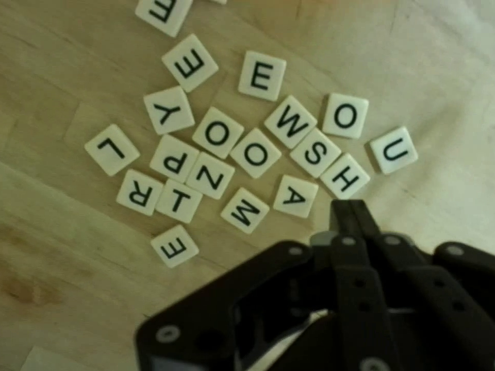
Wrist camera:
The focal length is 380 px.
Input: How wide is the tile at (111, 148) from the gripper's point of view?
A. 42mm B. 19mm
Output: B.
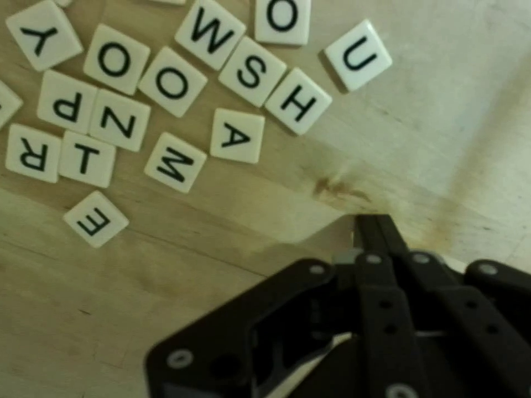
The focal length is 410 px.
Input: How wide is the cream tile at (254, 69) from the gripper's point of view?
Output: 19mm
